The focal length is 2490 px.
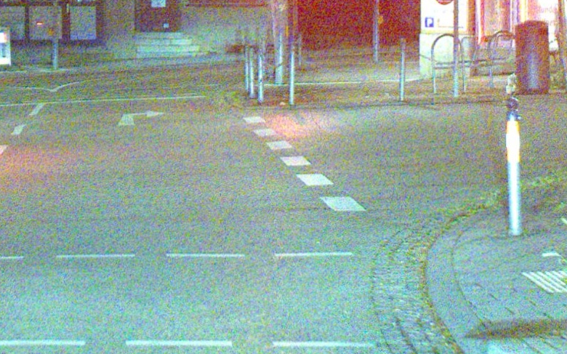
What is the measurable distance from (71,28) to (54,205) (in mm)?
45586

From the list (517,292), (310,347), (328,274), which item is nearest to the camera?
(310,347)

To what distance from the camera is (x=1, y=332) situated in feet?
40.7

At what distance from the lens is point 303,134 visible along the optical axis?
31.5 m

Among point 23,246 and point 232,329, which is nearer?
point 232,329

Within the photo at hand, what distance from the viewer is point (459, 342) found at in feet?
40.5

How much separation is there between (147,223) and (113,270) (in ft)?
11.0

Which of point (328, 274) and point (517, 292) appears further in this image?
point (328, 274)

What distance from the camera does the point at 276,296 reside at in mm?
14063

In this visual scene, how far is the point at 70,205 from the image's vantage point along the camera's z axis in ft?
67.8

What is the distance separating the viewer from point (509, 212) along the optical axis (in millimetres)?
19174

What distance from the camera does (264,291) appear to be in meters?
14.3

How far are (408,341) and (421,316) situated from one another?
1011 millimetres

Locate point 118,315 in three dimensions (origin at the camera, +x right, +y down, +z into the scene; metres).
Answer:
(-0.86, 0.72, 13.11)

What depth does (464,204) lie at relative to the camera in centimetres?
2003

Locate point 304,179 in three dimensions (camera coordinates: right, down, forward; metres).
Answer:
(0.21, 0.02, 23.57)

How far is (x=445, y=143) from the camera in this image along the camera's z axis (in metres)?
28.2

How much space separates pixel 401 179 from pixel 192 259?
7.10 meters

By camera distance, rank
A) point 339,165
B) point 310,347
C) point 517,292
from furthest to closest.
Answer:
point 339,165 → point 517,292 → point 310,347

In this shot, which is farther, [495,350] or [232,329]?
[232,329]

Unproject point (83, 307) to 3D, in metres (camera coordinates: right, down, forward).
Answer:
(-1.08, 0.70, 13.41)

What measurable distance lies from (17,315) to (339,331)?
1.77 meters

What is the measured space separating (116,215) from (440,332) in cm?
711
